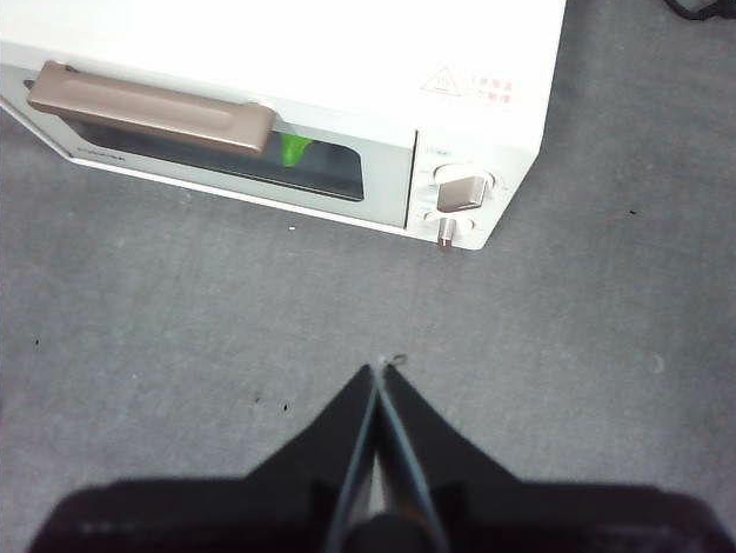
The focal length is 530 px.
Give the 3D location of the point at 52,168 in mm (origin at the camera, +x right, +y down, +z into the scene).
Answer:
(-284, -97, 485)

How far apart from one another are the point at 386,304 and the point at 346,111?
211 millimetres

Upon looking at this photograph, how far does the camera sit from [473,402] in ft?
1.414

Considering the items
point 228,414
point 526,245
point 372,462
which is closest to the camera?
point 372,462

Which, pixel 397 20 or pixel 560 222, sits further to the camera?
pixel 560 222

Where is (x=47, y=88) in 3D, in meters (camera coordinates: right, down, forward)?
(-0.175, -0.103, 0.295)

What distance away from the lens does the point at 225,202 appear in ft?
1.560

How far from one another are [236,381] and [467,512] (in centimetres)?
40.3

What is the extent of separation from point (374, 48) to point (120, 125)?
14.4 cm

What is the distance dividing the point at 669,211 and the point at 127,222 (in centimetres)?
47.9

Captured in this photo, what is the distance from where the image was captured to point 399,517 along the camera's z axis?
83 mm

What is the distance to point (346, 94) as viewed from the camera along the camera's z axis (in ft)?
0.894

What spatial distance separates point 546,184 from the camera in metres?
0.476

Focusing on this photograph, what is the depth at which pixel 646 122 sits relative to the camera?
0.489m

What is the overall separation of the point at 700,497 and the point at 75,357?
0.513 metres

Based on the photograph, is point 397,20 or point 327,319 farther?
point 327,319

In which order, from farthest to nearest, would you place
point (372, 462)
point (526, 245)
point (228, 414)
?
point (526, 245) → point (228, 414) → point (372, 462)

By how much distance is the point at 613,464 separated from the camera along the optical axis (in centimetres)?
41.8

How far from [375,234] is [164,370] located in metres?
0.209

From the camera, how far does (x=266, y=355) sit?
442mm

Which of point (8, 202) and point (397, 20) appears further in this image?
point (8, 202)

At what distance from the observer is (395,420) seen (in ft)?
0.325

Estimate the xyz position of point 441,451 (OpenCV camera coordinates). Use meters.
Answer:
(0.012, 0.029, 0.088)
